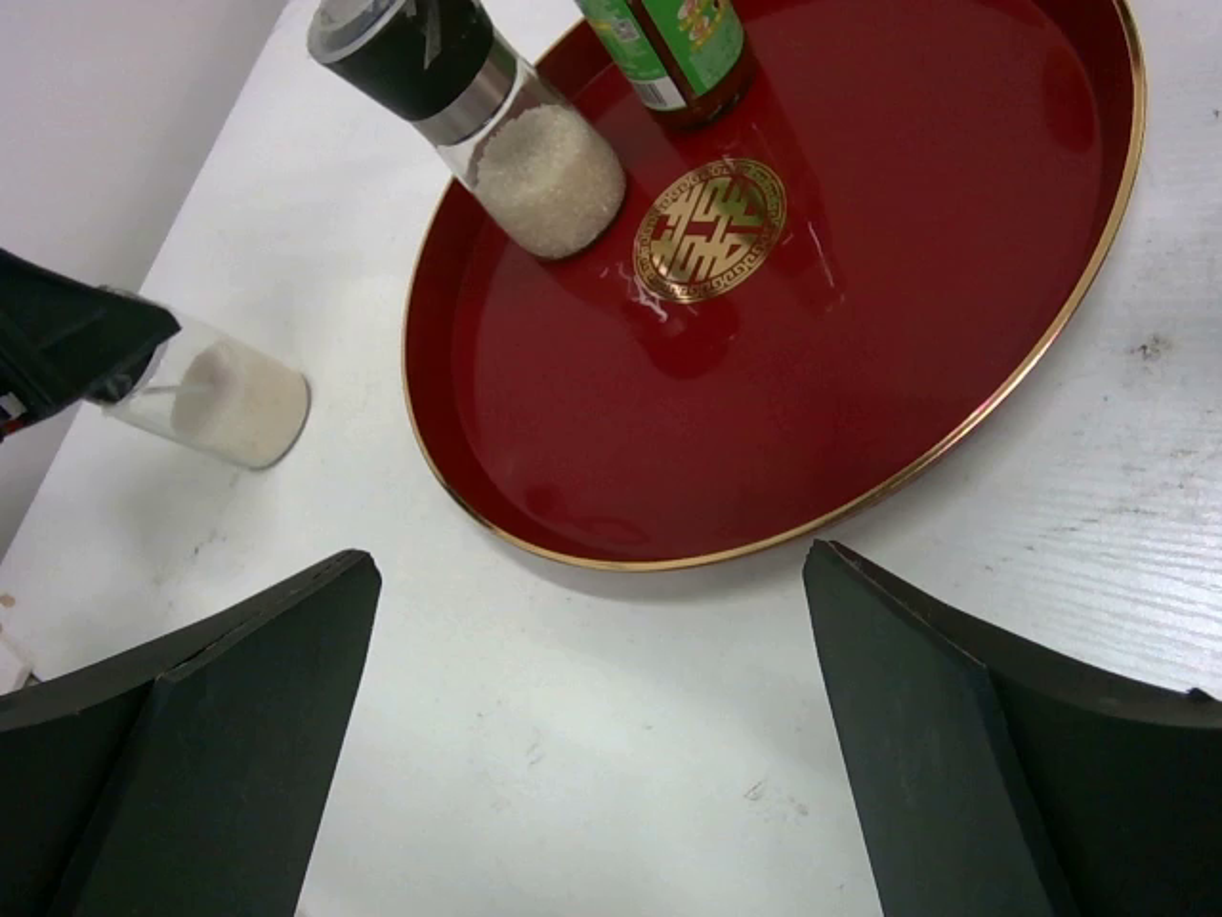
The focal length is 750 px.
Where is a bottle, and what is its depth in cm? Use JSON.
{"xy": [430, 58], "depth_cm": 25.9}
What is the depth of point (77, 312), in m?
0.32
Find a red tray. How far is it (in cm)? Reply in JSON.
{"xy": [930, 153], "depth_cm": 26.8}
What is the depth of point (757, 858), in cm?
22.0
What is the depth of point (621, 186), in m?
0.34
